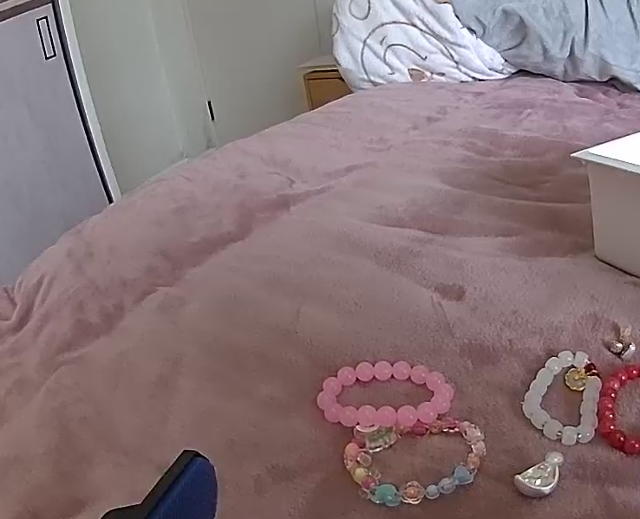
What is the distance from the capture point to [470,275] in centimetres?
41.5

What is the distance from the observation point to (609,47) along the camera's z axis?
2.669 feet

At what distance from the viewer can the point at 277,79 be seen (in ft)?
7.450

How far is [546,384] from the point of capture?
29.7 centimetres

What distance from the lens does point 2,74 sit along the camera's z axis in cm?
135.6

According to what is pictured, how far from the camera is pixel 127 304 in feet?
1.471

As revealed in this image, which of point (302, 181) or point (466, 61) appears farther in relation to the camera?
point (466, 61)

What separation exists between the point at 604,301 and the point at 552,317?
0.046 m

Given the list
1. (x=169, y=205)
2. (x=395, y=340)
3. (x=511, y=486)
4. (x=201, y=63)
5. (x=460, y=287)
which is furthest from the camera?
(x=201, y=63)

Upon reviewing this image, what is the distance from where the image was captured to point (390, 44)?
0.981 metres

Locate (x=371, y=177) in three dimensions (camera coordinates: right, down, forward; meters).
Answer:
(0.058, -0.096, 0.616)

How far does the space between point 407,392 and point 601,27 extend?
0.830 metres

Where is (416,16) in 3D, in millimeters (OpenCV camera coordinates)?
(165, -467, 932)

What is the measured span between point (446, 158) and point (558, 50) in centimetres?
45.0

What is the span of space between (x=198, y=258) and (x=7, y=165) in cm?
130.5

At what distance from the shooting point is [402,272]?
43.2cm

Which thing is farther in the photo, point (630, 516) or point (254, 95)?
point (254, 95)

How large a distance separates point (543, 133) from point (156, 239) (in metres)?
0.532

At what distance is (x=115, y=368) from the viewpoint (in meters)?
0.378

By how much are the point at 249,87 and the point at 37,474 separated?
2.306m

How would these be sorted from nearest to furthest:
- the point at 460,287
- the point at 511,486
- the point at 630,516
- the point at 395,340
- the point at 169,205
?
1. the point at 630,516
2. the point at 511,486
3. the point at 395,340
4. the point at 460,287
5. the point at 169,205

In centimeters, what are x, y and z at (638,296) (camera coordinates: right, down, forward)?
(23.5, 2.5, 34.6)

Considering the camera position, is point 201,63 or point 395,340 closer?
point 395,340
